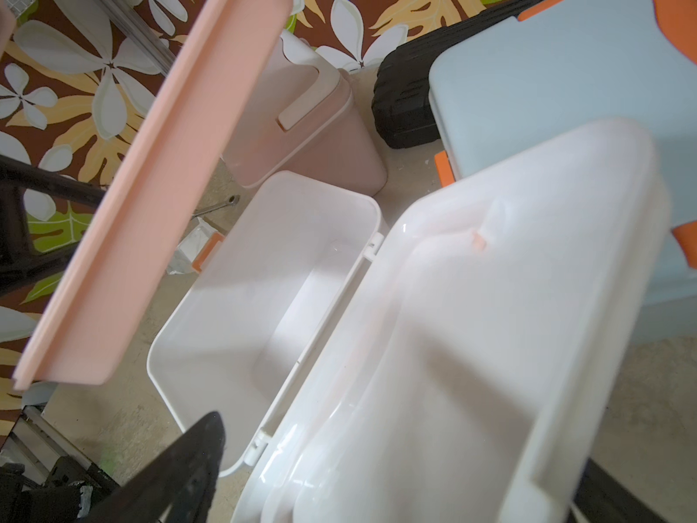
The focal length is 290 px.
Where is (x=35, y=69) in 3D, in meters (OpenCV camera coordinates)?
(-0.577, -0.331, 0.579)

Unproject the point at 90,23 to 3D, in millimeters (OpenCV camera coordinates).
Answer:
(-531, -458, 640)

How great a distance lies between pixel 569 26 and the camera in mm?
184

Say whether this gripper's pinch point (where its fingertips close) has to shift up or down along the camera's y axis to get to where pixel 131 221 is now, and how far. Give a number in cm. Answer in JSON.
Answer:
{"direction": "up", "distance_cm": 6.7}

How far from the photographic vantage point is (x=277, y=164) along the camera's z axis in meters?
0.32

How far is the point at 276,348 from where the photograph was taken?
35.4 cm

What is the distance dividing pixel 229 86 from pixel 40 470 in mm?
675

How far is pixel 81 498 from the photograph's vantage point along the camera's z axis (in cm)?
40.3

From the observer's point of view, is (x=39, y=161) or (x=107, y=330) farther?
(x=39, y=161)

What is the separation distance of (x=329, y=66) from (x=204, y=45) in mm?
207

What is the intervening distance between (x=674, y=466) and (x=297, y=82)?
1.429ft

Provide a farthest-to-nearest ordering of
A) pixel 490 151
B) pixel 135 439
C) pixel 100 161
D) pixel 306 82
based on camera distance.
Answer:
1. pixel 100 161
2. pixel 135 439
3. pixel 306 82
4. pixel 490 151

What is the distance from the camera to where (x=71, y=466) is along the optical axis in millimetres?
455

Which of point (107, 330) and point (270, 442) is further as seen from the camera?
point (270, 442)

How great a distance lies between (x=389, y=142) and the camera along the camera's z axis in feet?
1.37

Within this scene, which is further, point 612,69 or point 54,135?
point 54,135

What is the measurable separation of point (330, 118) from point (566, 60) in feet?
0.68

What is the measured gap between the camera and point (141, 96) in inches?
28.60

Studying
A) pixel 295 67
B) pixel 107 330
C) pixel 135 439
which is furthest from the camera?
pixel 135 439

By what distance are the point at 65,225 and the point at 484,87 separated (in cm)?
79.0

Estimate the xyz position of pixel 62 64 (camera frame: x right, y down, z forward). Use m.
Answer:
(-0.558, -0.358, 0.610)

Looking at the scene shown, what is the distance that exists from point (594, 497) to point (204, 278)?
310 millimetres

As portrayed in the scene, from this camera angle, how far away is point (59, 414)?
544 millimetres

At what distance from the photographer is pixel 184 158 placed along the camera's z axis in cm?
13.9

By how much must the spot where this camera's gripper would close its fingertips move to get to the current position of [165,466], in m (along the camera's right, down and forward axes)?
(-0.051, -0.004, -0.021)

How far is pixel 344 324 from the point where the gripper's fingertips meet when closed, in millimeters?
85

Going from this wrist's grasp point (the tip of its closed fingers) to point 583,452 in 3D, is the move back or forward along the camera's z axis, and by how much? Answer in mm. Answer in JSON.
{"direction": "back", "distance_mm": 37}
